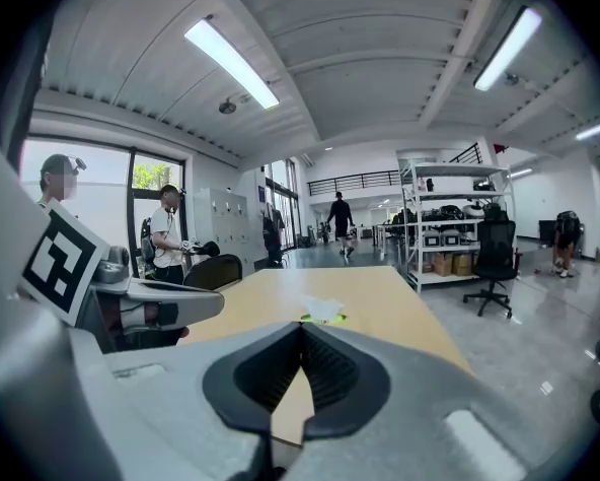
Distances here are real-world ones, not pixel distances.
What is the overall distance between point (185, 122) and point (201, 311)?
9.083 ft

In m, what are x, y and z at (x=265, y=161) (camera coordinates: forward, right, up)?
(2.888, -0.708, 1.591)

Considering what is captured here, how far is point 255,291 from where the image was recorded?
75.5 cm

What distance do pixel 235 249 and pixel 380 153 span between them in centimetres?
494.3

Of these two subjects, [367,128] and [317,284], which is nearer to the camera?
[317,284]

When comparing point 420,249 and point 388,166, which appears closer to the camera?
point 420,249

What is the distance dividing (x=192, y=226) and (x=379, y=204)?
5.16 m

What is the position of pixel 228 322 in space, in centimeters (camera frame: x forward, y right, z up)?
(47.2, -25.3, -28.5)

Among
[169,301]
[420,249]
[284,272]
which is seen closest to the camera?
[169,301]

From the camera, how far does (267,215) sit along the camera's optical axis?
3.39 m

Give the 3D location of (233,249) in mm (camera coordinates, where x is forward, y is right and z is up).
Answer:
(2361, -1071, -134)

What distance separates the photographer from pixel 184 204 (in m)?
2.20

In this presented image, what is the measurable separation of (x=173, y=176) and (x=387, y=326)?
3.22 meters

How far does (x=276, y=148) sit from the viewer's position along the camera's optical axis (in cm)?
274.5

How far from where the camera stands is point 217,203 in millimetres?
2092

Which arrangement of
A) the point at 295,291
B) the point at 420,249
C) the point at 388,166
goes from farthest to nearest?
the point at 388,166 → the point at 420,249 → the point at 295,291

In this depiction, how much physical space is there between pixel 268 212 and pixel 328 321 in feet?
10.77

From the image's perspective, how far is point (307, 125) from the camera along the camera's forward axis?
224.5cm

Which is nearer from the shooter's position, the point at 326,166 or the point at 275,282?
the point at 275,282

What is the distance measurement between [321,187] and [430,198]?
3.46 metres

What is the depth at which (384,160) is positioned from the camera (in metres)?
4.17

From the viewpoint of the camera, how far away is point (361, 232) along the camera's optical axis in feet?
17.36

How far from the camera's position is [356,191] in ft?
15.16
